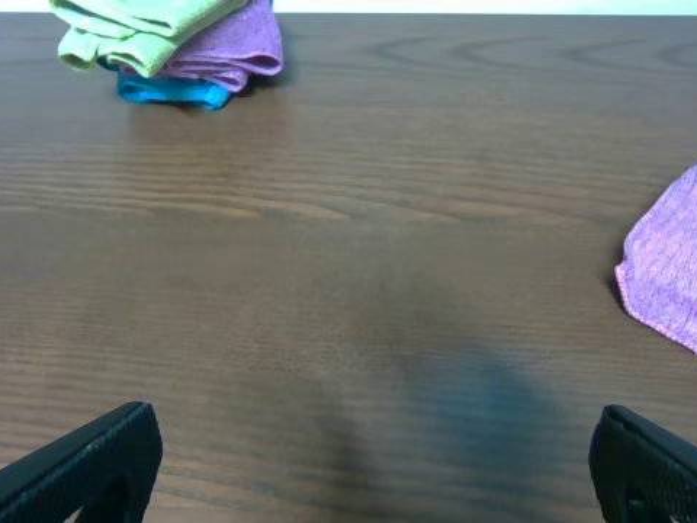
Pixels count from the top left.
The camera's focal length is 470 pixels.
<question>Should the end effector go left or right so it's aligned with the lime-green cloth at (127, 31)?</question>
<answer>left</answer>
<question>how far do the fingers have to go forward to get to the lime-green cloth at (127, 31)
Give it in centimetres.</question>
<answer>30.4</answer>
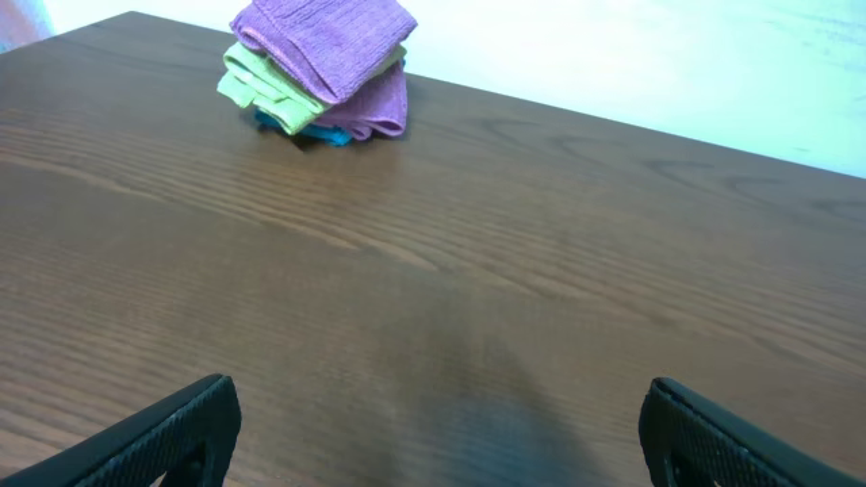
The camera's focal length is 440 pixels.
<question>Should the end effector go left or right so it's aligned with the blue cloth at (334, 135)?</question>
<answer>left</answer>
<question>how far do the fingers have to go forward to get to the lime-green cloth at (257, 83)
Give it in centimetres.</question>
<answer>32.4</answer>
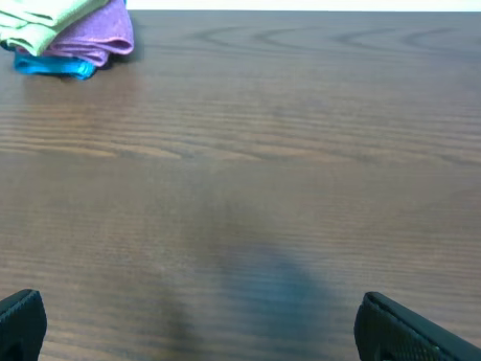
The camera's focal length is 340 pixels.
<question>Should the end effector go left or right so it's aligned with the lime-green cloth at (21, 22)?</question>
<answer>left</answer>
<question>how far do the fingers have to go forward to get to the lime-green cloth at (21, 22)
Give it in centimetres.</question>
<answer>30.4</answer>
